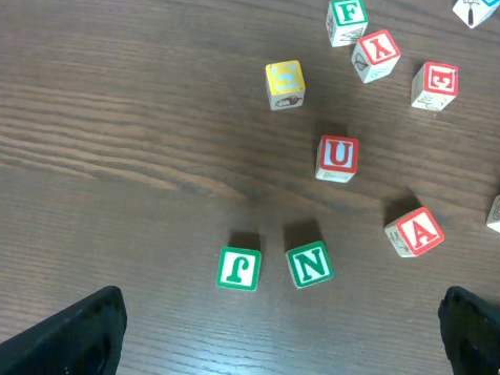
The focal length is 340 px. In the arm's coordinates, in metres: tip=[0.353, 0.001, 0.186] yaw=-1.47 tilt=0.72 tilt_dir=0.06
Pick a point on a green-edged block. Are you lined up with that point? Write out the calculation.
Green-edged block: at (311, 269)
Going straight down, the gripper lands at: (268, 288)
Offset right in the image: about 0.032 m
Offset up in the image: about 0.016 m
Image right, in the arm's axes = (cos(yaw), sin(yaw)) = (cos(-1.47), sin(-1.47)) = (0.101, -0.995)
Image up, in the arm's axes = (-sin(yaw), cos(yaw)) = (0.995, 0.101)
Move = offset right * image right + offset up * image up = 0.032 * (0.101, -0.995) + 0.016 * (0.995, 0.101) = (0.019, -0.030) m
New position = tip + move = (0.353, 0.001) + (0.019, -0.030) = (0.372, -0.029) m
Length of the move = sqrt(0.019^2 + (-0.030)^2) = 0.036 m
Lined up (within 0.02 m)? 0.036 >= 0.02, so no
